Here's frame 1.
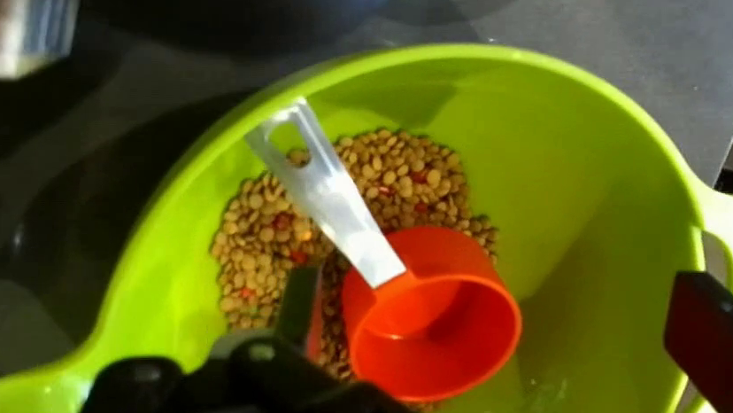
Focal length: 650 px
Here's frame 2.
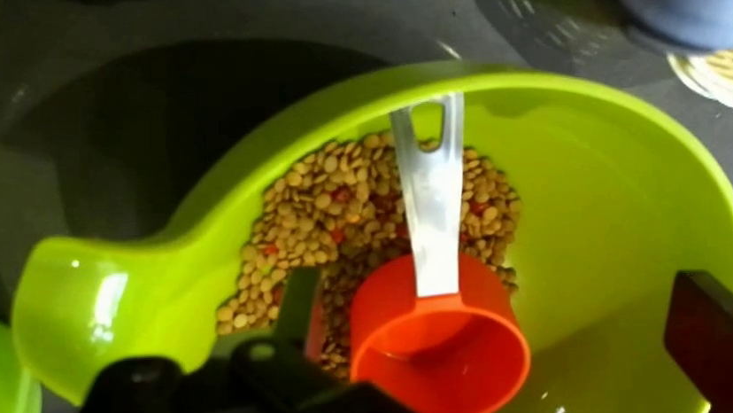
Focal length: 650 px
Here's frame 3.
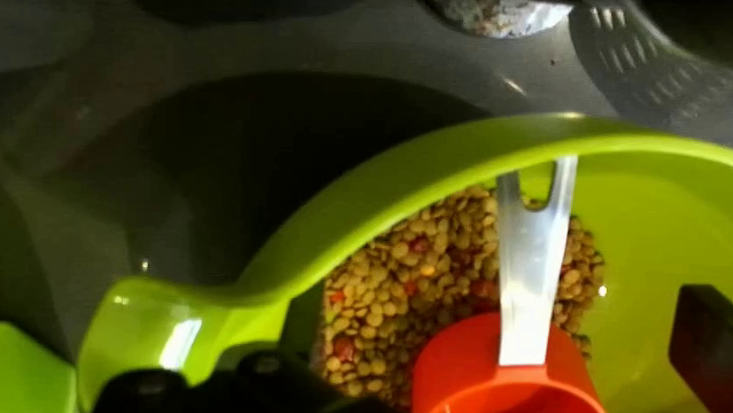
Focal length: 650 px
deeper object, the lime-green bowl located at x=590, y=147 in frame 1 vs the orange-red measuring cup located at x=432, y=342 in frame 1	orange-red measuring cup
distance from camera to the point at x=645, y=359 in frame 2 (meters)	0.236
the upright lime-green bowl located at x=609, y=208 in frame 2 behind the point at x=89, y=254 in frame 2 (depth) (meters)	0.087
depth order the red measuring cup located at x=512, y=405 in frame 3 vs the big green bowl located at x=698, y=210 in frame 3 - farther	red measuring cup
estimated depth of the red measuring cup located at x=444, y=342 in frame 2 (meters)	0.265
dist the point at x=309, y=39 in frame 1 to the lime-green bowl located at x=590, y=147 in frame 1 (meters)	0.137
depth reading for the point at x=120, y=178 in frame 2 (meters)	0.216
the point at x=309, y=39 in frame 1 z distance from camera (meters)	0.101
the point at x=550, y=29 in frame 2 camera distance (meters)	0.240
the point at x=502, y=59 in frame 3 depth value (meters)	0.208
